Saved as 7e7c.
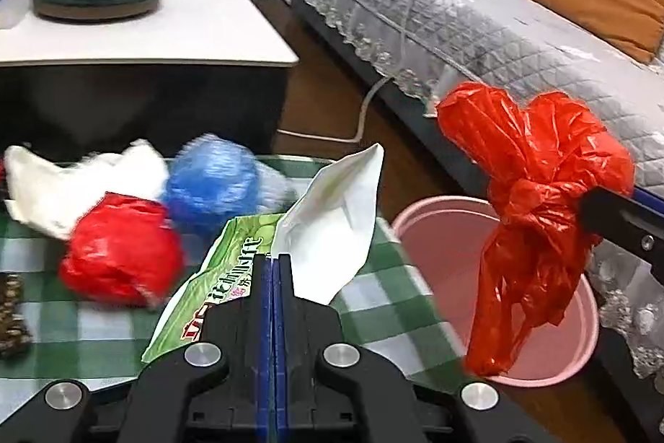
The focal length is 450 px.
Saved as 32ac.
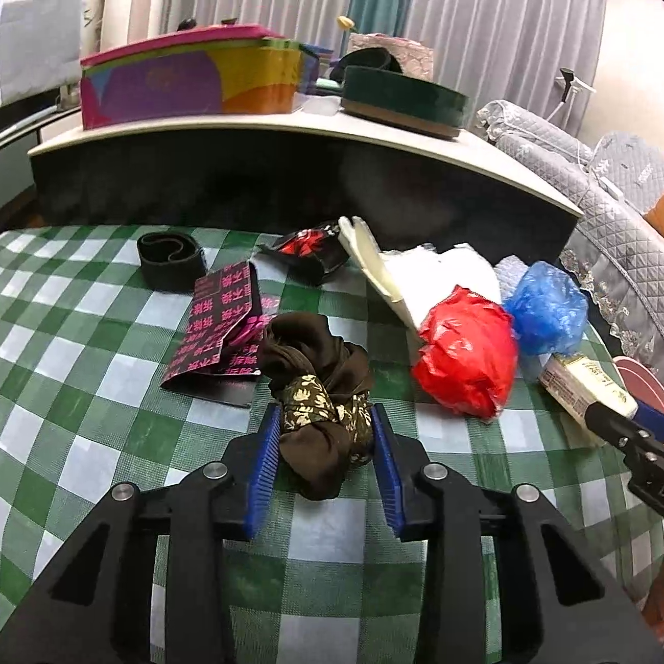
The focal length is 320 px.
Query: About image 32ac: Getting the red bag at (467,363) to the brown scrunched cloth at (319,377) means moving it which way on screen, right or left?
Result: left
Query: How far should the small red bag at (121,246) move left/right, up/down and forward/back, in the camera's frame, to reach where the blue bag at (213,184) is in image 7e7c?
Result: right 5.3 centimeters; up 3.7 centimeters; forward 3.0 centimeters
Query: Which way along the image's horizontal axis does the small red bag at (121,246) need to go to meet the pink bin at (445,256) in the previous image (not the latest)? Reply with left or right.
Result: right
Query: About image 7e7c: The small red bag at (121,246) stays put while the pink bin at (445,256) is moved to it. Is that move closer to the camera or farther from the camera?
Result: closer
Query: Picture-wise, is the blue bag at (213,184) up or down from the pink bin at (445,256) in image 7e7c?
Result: up
